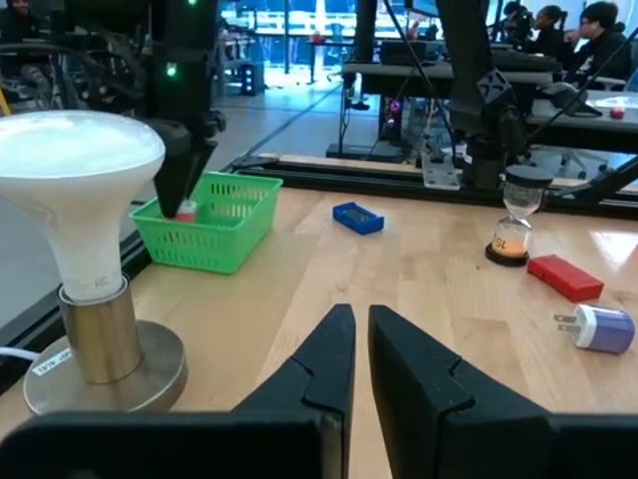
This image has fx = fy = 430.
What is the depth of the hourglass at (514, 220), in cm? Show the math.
Actual size ≈ 10.4 cm
Endpoints: (502, 263), (531, 167)
Size in the image = √((531 − 502)² + (263 − 167)²) = 100 px
Distance from the camera = focal length × actual size / size in the image = 430 × 10.4 / 100 = 44.7 cm
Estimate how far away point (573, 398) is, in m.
0.293
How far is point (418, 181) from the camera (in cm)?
65.6
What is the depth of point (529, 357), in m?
0.330
